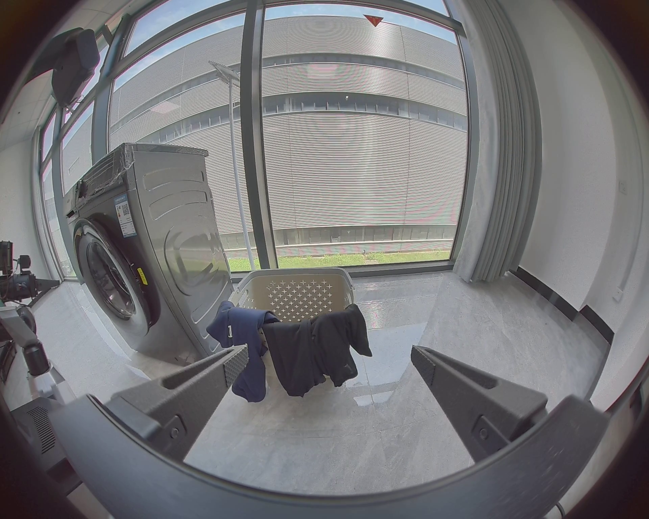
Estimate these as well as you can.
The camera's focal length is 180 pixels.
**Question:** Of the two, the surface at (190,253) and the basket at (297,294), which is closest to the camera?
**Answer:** The closer one is the surface at (190,253).

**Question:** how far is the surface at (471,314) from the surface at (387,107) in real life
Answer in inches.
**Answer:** It comes to 52.5 in.

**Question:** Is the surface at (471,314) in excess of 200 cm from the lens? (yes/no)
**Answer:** no

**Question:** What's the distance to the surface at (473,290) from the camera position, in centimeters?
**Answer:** About 99.9 cm from the camera.

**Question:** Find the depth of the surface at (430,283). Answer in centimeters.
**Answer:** I'd estimate 111.7 cm.

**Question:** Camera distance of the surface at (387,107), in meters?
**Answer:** About 0.834 m.

